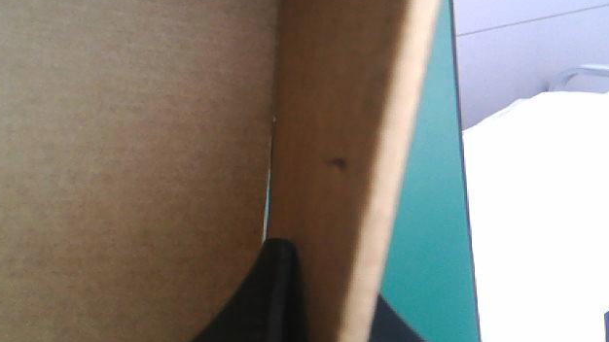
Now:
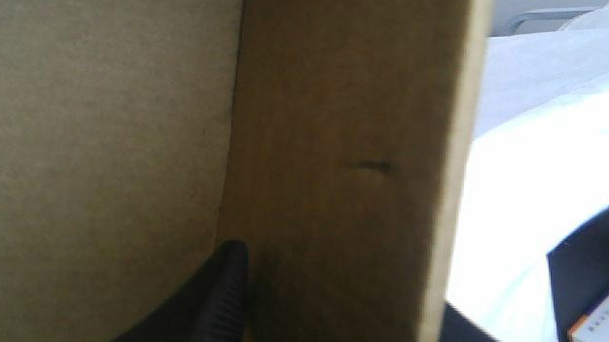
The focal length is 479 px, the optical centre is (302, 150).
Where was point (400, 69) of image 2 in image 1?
moved
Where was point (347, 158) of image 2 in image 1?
moved
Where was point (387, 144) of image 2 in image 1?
moved
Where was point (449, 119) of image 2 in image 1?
moved
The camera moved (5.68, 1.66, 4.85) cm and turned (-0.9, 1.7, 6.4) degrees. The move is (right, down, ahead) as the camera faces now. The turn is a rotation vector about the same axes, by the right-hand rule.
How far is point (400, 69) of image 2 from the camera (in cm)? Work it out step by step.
In image 1: it moved, so can't triangulate
Estimated depth ≈ 7.2 cm
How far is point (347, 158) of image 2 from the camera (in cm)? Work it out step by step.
In image 1: it moved, so can't triangulate
Estimated depth ≈ 8.4 cm
